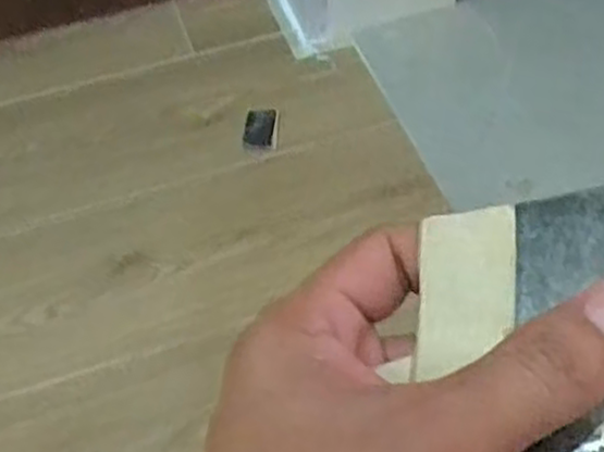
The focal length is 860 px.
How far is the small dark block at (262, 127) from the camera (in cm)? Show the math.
Edges: (260, 109), (260, 150)
True span ≈ 4.8 cm
Apparent span = 150 − 109 = 41 px
Distance = focal length × true span ÷ apparent span = 860 × 4.8 ÷ 41 = 100.7 cm
